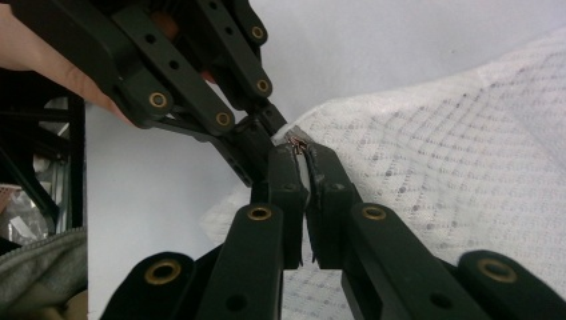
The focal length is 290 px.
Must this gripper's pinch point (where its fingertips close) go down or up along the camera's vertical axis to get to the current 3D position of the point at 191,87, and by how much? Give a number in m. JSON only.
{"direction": "up", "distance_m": 0.032}

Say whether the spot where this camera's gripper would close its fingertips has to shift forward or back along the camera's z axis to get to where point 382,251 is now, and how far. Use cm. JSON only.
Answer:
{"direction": "back", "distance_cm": 5.6}

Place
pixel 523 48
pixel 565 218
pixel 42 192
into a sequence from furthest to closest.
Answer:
pixel 42 192, pixel 523 48, pixel 565 218

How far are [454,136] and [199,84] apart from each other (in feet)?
0.400

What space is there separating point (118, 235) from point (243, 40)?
0.144 meters

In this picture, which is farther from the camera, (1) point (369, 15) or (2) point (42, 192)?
(2) point (42, 192)

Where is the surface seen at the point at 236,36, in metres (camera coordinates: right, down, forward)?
(-0.018, -0.050, 0.117)

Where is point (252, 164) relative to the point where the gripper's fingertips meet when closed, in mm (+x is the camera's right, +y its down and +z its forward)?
(-21, -5, 5)

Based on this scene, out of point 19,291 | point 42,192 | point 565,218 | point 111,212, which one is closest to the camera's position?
point 565,218

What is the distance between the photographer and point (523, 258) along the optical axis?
0.114 meters

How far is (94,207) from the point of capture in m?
0.197

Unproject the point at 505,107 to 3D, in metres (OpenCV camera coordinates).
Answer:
(0.108, -0.025, 0.140)

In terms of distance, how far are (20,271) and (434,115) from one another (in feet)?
1.100

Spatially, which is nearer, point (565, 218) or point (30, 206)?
point (565, 218)

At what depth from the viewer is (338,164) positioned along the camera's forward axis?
85mm

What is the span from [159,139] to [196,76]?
0.393 ft

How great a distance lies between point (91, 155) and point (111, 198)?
0.160 feet

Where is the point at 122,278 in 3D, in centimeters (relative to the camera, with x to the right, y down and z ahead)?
(-9.4, 6.9, 16.8)

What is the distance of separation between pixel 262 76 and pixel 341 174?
0.063 meters

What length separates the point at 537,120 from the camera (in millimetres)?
133

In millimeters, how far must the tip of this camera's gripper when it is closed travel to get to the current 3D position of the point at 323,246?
39

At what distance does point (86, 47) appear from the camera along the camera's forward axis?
0.287 ft

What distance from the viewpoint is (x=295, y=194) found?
74mm

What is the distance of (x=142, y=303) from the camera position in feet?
0.158

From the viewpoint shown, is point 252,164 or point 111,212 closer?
point 252,164

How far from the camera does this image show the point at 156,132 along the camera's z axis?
0.209 metres

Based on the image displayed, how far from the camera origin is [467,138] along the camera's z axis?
0.140 meters
